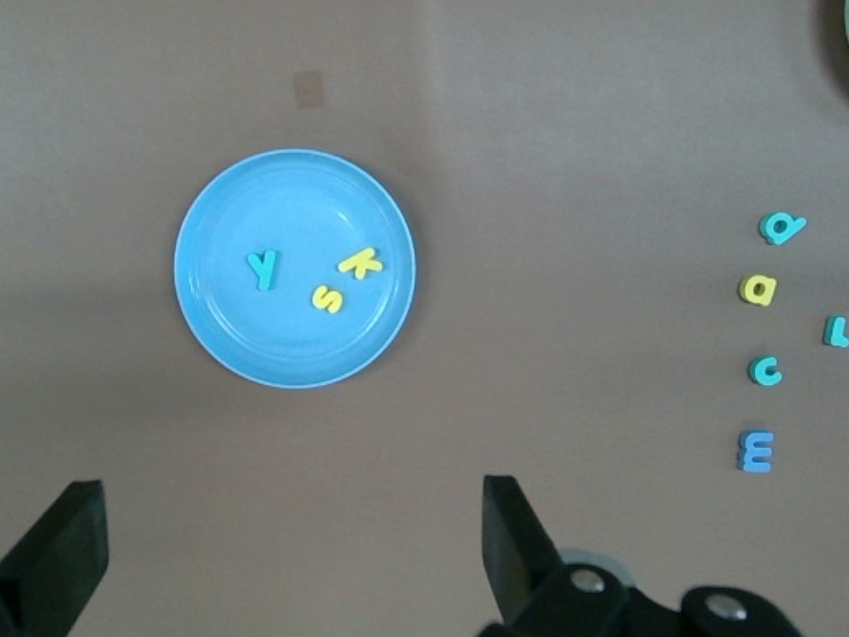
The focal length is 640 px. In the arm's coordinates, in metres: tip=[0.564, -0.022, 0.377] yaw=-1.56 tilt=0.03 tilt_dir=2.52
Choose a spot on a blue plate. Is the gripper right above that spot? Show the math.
Blue plate: pixel (290, 300)
Spot straight below the gripper: (333, 272)
Offset right in the picture ≈ -0.037 m
Offset up in the picture ≈ -0.023 m
Picture right, in the arm's axes = (cos(yaw), sin(yaw)) = (cos(-1.56), sin(-1.56)) = (0.011, -1.000)
Picture up, in the arm's axes = (-sin(yaw), cos(yaw)) = (1.000, 0.011)
Move = offset right · picture right + offset up · picture up = -0.037 · (0.011, -1.000) + (-0.023) · (1.000, 0.011) = (-0.023, 0.037) m
New position = tip + move = (0.564, -0.022) + (-0.023, 0.037) = (0.541, 0.015) m
Distance to move = √((-0.023)² + 0.037²) = 0.044 m
Lined up (within 0.02 m)? 0.044 ≥ 0.02, so no
